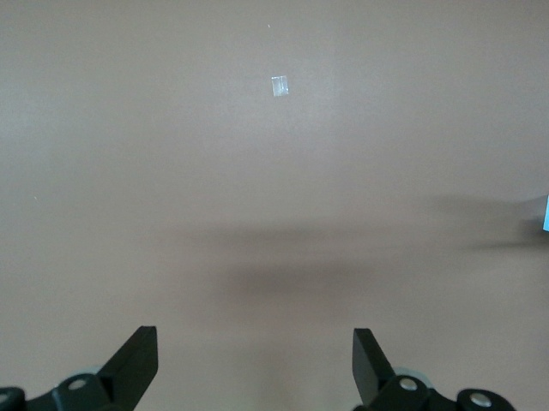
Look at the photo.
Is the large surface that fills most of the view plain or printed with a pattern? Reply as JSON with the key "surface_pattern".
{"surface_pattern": "plain"}
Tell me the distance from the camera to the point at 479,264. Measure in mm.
About 567 mm.
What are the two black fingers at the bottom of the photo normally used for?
They are used for gripping and holding objects.
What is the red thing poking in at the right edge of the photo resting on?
The thing at the right edge is light blue, not red, and it seems to rest on the greyish surface.
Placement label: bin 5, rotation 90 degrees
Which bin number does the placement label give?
Bin 5
